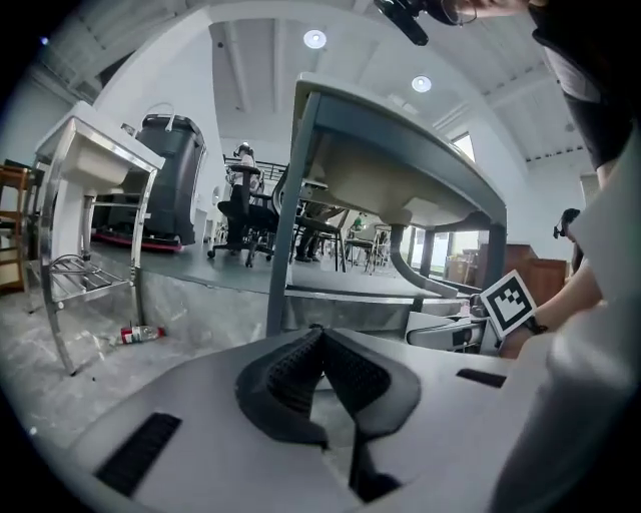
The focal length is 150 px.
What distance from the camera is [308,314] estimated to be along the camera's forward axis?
583mm

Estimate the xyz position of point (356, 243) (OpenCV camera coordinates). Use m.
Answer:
(0.568, -0.168, 2.272)

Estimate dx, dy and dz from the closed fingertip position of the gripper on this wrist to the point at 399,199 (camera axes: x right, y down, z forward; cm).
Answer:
(19.0, -18.9, 22.6)

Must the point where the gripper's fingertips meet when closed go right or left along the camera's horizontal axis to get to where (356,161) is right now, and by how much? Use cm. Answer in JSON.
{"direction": "right", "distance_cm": 6.0}

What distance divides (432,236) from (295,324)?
738mm

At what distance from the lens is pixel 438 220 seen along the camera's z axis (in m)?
0.413

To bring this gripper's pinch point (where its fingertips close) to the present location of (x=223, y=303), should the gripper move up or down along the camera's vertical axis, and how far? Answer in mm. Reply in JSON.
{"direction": "down", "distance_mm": 133}

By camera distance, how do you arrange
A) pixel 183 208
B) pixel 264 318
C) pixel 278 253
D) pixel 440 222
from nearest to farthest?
pixel 278 253 < pixel 440 222 < pixel 264 318 < pixel 183 208

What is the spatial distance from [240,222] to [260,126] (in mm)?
6485

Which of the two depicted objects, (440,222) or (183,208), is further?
(183,208)

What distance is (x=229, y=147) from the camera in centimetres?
520.2

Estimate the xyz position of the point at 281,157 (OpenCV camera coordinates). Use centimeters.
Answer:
(-157.5, -415.6, 573.6)

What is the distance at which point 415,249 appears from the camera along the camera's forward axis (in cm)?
467.5

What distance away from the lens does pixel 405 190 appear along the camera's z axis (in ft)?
0.963

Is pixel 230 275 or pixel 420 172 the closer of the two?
pixel 420 172

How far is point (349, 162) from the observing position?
0.254 meters

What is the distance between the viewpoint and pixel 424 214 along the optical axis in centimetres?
38.7

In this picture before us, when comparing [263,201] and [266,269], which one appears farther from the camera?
[263,201]

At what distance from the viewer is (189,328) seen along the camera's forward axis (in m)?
0.492

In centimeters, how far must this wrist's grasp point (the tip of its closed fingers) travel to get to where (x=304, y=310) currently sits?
50.1

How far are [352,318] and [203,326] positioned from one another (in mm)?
631

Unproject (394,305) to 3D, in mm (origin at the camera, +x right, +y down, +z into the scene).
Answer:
(360, 241, 663)

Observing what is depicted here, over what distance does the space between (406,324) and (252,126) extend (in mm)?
7685

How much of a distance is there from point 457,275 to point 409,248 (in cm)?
269.8

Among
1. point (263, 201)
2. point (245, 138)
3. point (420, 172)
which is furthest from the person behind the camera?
point (245, 138)

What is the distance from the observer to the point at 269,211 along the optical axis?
1.070m

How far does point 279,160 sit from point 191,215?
19.630ft
